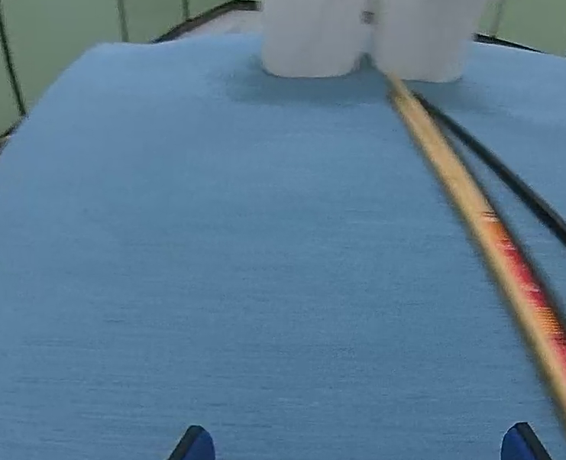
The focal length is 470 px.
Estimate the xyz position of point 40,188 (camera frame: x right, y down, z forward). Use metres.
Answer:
(-0.133, -0.027, 0.232)

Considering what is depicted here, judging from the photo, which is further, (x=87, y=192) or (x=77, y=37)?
(x=77, y=37)

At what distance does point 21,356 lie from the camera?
0.153 m

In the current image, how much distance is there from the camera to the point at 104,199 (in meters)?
0.219

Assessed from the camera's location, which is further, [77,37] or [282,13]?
[77,37]

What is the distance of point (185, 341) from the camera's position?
0.512 feet

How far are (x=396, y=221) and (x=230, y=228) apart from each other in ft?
0.234

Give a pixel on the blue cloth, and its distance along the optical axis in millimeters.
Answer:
[205,283], 176 millimeters

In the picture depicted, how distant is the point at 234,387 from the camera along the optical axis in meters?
0.142

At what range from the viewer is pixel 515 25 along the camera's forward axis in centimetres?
178.2

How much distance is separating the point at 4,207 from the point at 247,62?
7.93 inches

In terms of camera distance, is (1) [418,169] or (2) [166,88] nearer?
(1) [418,169]

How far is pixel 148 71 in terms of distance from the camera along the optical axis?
1.114 feet

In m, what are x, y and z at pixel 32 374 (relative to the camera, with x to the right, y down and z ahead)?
(-0.093, 0.047, 0.147)

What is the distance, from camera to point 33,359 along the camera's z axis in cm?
15.2

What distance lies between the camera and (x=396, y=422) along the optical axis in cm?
13.0

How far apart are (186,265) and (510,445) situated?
13.3 centimetres

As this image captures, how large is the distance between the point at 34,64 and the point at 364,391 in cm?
157.5
